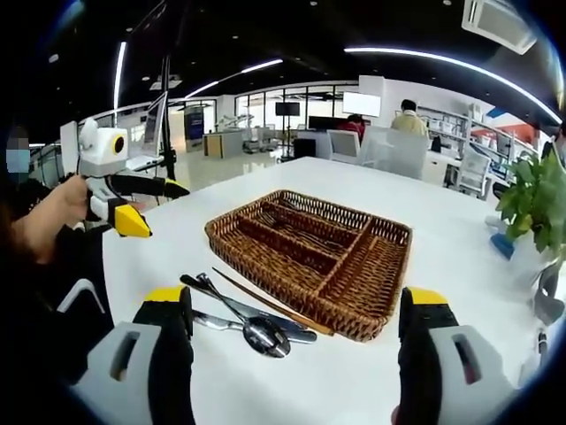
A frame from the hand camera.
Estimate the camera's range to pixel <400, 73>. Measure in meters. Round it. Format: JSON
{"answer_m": 3.17}
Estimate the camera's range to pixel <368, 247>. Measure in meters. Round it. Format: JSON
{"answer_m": 0.35}
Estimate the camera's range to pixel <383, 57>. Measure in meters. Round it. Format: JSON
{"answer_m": 2.69}
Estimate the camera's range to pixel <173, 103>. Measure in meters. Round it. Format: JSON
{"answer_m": 4.53}
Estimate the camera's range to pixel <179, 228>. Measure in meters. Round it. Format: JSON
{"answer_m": 0.41}
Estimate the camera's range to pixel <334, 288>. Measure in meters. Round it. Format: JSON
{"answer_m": 0.26}
